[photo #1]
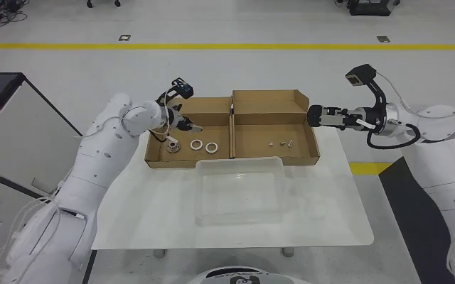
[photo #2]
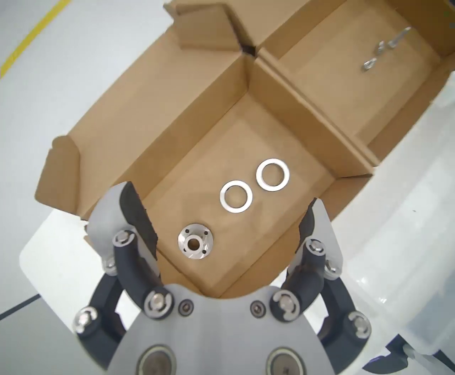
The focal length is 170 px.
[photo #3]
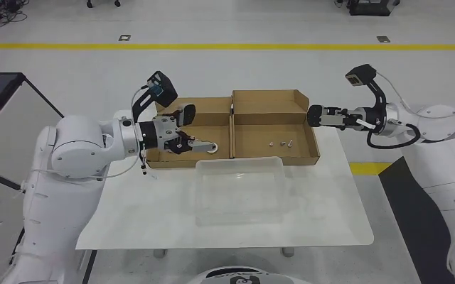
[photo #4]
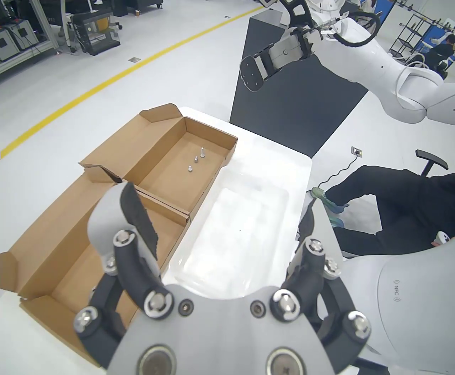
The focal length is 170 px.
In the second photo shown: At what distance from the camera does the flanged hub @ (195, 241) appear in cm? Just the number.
26.9
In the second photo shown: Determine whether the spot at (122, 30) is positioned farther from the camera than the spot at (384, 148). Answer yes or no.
yes
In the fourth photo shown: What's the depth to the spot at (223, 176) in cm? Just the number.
57.1
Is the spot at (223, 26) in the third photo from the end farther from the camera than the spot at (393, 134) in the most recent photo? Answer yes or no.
no
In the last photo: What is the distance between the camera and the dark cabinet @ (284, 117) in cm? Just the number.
118.8
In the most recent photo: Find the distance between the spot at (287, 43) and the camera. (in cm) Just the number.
27.8
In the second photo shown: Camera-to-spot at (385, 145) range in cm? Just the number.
22.2
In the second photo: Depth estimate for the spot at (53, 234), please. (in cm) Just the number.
28.9
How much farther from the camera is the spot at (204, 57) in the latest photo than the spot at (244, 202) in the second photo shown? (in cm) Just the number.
219.9
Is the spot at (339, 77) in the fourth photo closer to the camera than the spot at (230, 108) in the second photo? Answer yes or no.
no
